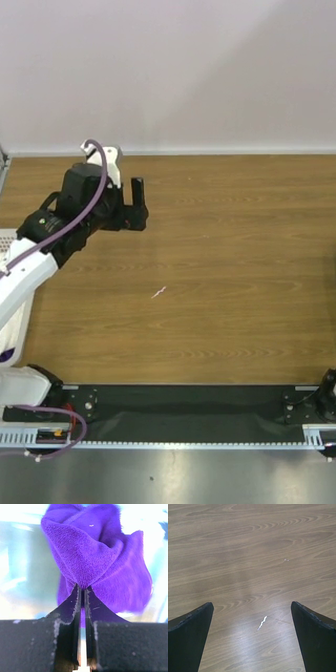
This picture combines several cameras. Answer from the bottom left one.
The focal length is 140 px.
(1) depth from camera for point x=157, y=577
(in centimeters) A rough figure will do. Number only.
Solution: 26
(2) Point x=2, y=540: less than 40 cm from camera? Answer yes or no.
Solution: Yes.
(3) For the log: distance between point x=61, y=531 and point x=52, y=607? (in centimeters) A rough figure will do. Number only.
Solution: 16
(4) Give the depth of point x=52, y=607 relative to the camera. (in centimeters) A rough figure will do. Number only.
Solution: 27
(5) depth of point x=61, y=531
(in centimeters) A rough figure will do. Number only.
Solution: 15
